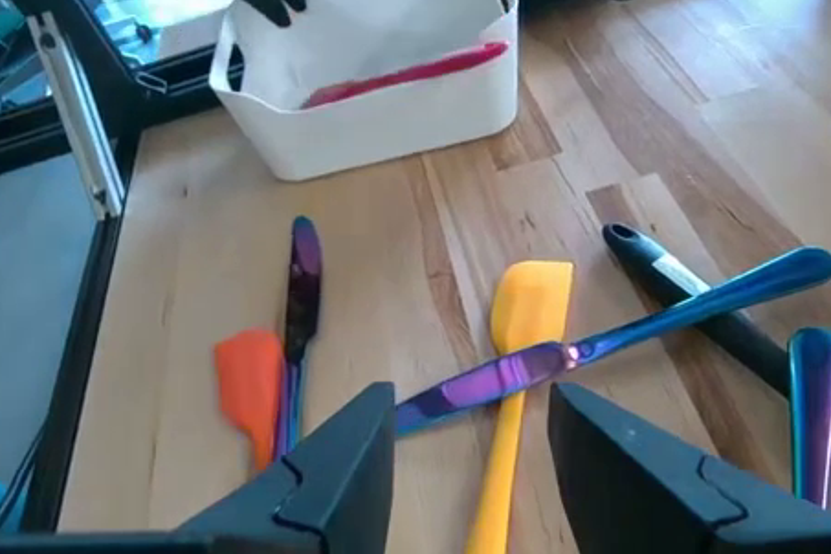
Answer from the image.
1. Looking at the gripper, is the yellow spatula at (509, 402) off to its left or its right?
right
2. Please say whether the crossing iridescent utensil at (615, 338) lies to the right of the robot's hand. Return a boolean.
true
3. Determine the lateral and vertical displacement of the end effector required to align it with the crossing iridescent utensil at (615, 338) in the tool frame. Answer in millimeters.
78 mm right and 57 mm down
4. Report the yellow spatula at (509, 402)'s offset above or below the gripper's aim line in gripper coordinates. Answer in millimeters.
87 mm down
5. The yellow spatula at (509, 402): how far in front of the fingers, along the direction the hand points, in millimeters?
147 mm
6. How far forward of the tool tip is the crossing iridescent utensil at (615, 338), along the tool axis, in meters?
0.154 m
